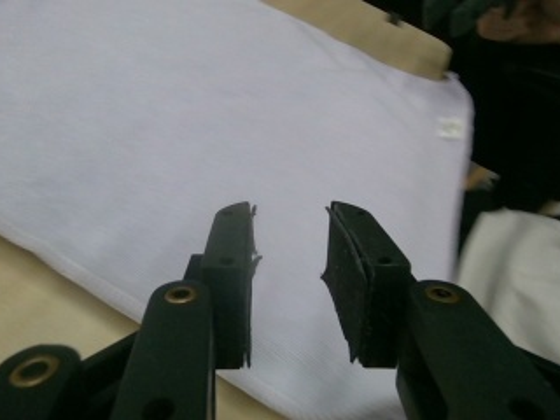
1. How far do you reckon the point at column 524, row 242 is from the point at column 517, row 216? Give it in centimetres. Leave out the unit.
4.6
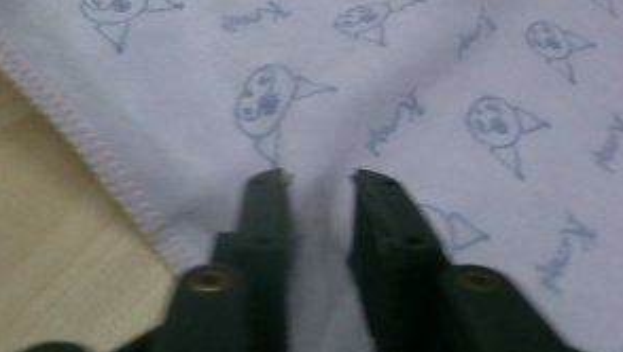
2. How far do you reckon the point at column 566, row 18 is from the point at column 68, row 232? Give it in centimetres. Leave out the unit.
22.4
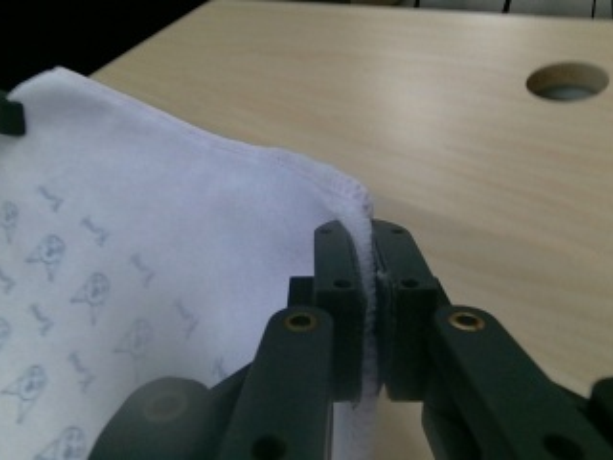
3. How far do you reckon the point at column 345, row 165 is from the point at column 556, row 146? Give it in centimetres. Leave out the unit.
13.1
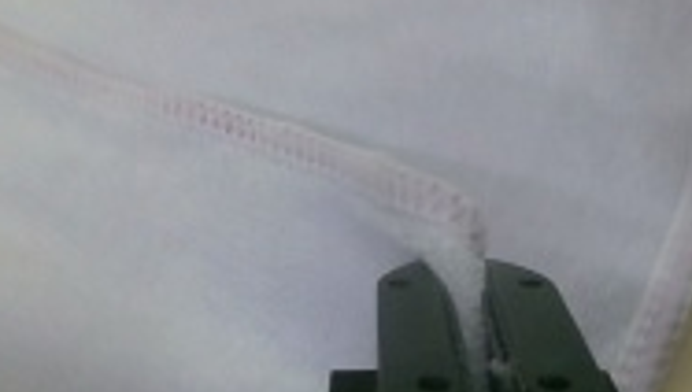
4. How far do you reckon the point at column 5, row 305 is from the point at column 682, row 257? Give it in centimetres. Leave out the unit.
11.0
